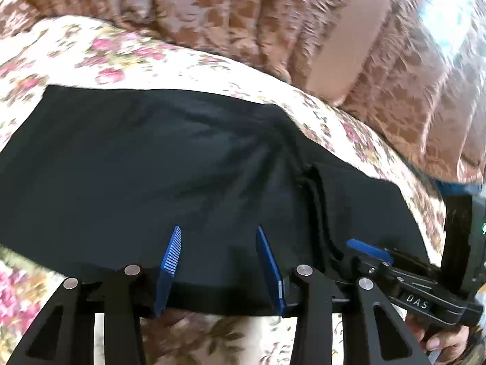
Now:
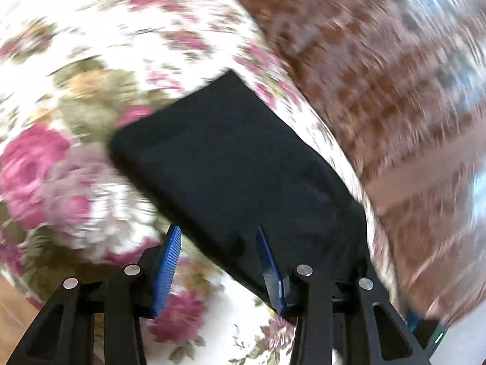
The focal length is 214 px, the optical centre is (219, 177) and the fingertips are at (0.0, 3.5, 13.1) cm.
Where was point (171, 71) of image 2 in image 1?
[8, 124]
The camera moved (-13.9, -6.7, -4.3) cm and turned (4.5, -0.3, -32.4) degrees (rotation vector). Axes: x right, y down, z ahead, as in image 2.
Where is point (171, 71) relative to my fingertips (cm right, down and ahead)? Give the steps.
In image 1: (8, 124)
Lens distortion: too large to triangulate
Depth by eye ≈ 21.3 cm
Right of the camera ≈ -5.3 cm
Down from the camera ≈ -11.9 cm
Offset = (right, down, depth) - fingertips = (-5.3, -11.9, 21.3) - (0.0, 3.5, 13.1) = (-5.3, -15.4, 8.2) cm
Between the fingers? no
